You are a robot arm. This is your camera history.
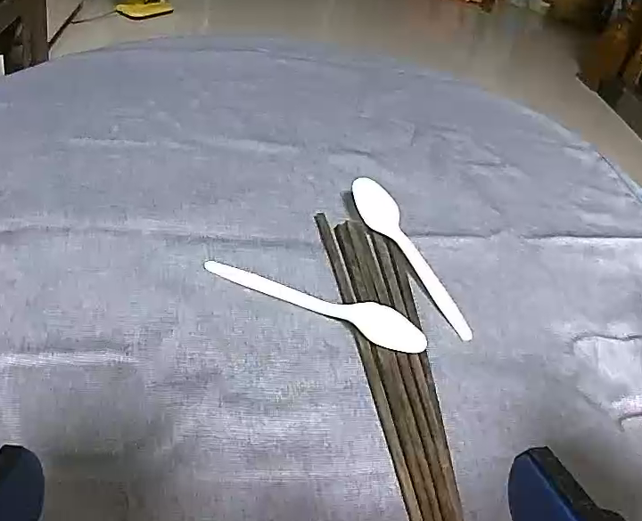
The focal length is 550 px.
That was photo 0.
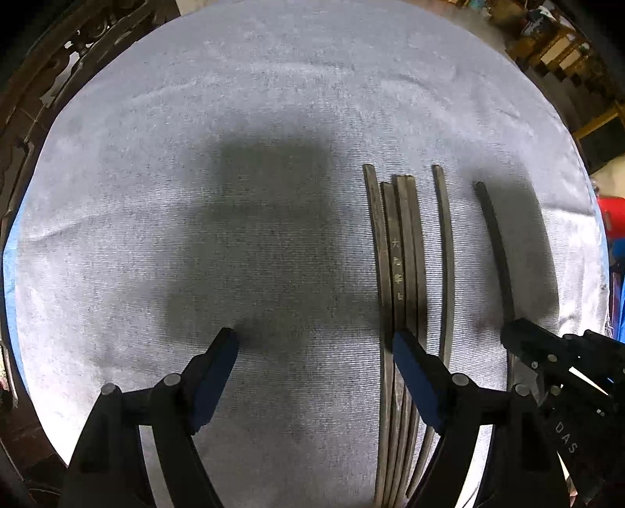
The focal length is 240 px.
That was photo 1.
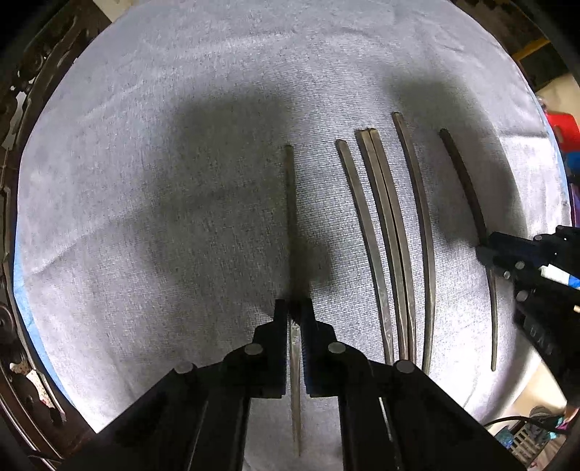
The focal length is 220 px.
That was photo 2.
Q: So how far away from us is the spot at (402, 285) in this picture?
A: 12.7 cm.
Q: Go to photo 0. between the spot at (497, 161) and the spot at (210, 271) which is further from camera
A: The spot at (497, 161).
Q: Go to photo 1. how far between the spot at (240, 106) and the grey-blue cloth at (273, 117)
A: 2.2 cm.
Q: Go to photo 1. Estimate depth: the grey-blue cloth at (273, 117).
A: 10.7 cm.
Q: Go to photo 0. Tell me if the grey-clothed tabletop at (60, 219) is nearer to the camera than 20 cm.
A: No.
